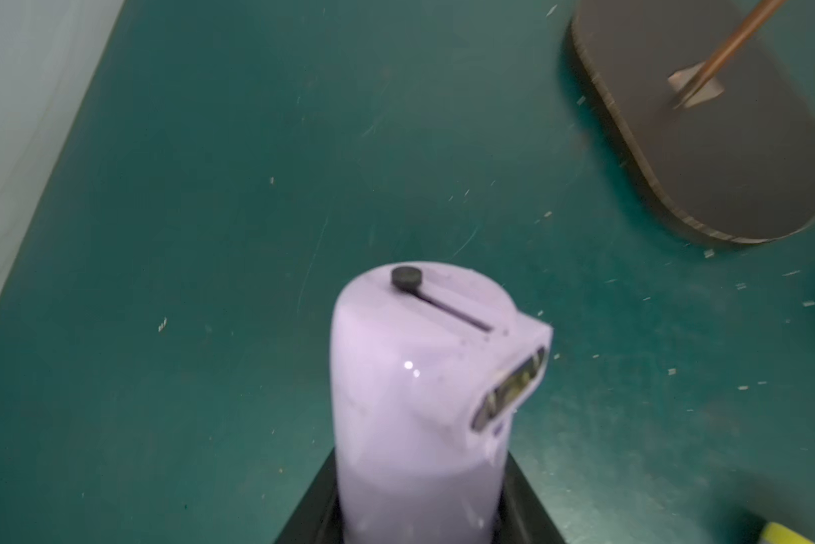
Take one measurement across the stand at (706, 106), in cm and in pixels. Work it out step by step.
Actual size ≈ 12.8 cm
Edge pixels: (604, 130), (793, 87)
Size in the image = √((793 − 604)² + (130 − 87)²) = 194 px
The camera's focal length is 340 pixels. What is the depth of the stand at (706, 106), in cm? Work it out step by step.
Distance = focal length × actual size / size in the image = 340 × 12.8 / 194 = 22.4 cm
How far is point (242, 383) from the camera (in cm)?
22.4
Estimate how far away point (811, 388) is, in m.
0.203
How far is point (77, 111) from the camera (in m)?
0.280
